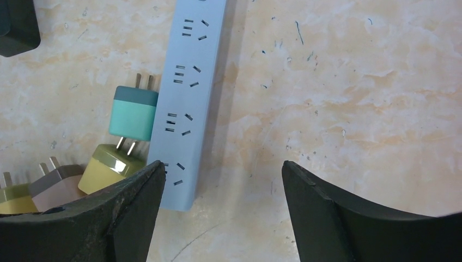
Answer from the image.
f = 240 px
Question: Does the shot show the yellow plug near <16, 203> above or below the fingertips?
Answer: The yellow plug near <16, 203> appears below the fingertips in the shot.

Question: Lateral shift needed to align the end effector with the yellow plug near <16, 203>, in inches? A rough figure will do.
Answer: My estimate is 8 inches to the left.

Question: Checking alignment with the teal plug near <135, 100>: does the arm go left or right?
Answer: For the teal plug near <135, 100>, it's left.

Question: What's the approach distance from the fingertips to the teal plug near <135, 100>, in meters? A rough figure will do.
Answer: Around 0.08 meters forward.

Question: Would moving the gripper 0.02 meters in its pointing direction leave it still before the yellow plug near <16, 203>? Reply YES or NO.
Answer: NO

